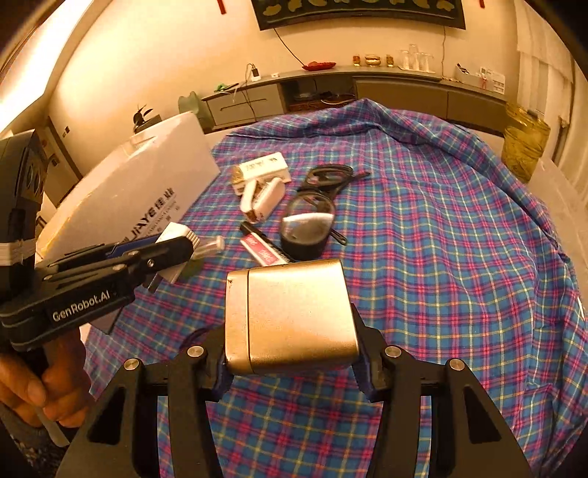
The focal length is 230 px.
I'm wondering whether the gold tin located at (290,316) is less wide than 4 cm.
No
How far is the gold tin located at (290,316) from where the picture was taken? Round it.
The camera sees the gold tin located at (290,316) at a depth of 9 cm.
